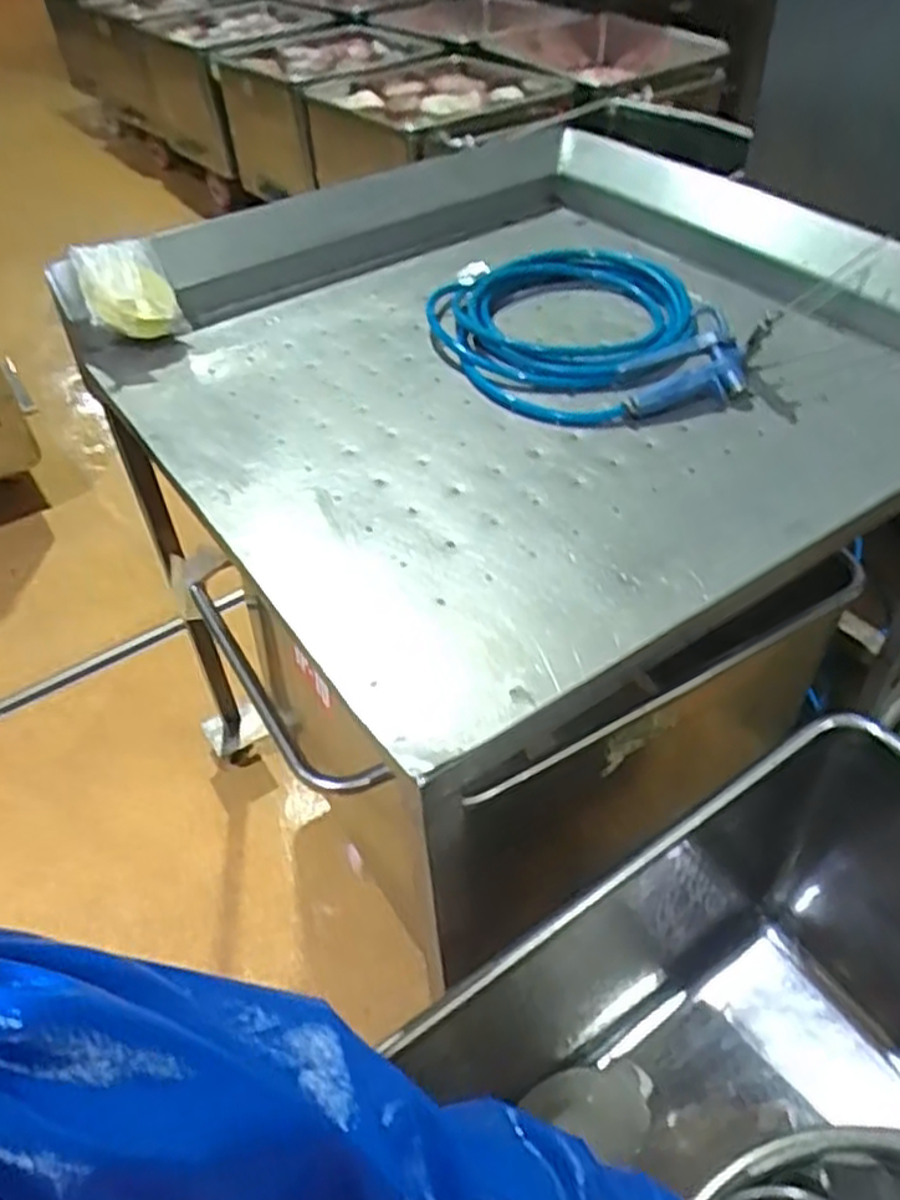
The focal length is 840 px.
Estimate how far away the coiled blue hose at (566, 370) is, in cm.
104.3
